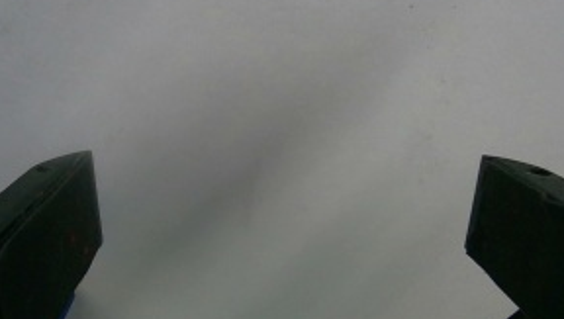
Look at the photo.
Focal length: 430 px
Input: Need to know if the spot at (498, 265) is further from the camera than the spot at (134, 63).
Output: No.
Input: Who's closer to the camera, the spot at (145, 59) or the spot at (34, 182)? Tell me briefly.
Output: The spot at (34, 182) sits closer.
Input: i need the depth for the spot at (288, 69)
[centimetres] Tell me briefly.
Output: Roughly 15.7 cm.
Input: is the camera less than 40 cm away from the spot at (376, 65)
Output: Yes.
